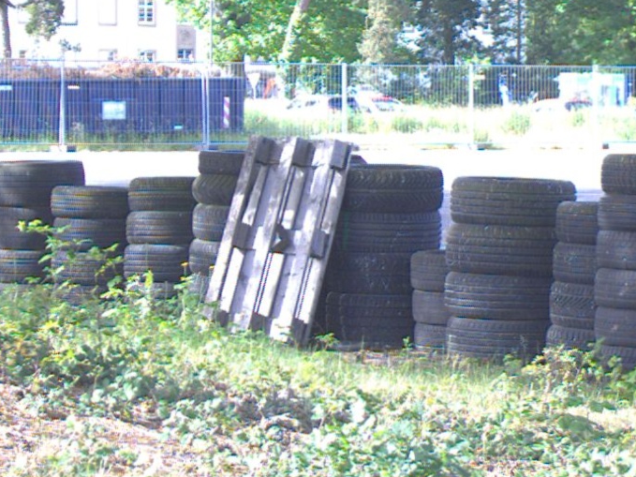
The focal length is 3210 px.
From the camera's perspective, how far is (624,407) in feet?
44.6

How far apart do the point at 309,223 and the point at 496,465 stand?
7821mm

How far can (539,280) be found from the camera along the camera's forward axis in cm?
1685

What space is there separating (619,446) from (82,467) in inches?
98.6

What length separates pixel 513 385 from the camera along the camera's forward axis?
1402 cm

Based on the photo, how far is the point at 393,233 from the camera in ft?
58.6

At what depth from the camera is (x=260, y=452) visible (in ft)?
33.0

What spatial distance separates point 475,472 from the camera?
9527 mm

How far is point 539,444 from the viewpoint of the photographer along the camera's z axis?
34.7 feet

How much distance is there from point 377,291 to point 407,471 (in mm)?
8398

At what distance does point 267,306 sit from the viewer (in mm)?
18238

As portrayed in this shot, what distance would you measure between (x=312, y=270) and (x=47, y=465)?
836 centimetres

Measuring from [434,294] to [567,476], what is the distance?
7.81 m

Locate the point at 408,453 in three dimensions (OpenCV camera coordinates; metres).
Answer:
(0.30, 0.69, 10.46)

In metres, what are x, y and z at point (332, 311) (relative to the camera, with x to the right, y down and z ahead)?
(0.08, 0.40, 17.83)

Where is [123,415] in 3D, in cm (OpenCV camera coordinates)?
(-63, 57, 1037)

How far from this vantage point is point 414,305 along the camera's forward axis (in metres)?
17.9

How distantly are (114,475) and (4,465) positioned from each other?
1.17 feet
